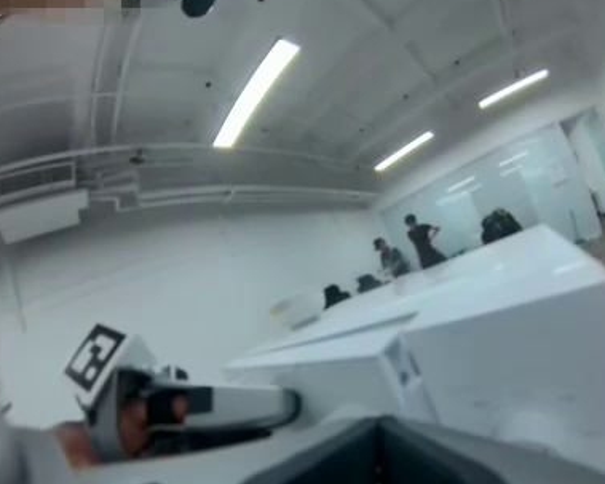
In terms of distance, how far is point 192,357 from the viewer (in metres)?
2.717

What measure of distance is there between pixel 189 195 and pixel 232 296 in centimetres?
139.0

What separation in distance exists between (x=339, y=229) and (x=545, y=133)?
4496 millimetres

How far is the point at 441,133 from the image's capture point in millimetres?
4521

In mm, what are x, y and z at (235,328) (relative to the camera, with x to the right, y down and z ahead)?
(-925, 1090, 3128)

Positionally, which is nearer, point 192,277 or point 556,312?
point 556,312

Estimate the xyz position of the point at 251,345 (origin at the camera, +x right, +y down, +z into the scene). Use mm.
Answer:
(-738, 1342, 3109)

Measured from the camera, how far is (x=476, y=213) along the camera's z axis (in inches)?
163.70

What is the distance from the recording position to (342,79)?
3.429 m

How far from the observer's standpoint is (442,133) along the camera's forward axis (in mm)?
4495

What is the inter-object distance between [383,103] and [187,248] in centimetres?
399.7

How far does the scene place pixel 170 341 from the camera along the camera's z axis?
2691 millimetres

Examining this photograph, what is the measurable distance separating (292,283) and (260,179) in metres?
1.729

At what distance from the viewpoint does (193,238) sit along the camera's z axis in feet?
11.238

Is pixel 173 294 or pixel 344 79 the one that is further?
pixel 344 79

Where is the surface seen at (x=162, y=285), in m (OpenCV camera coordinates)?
(-1.756, 0.454, 2.954)

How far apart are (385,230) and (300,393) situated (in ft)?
19.952

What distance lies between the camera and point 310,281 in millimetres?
4047

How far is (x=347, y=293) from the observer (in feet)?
10.581

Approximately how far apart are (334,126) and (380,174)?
189.4cm

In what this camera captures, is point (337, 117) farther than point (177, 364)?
Yes
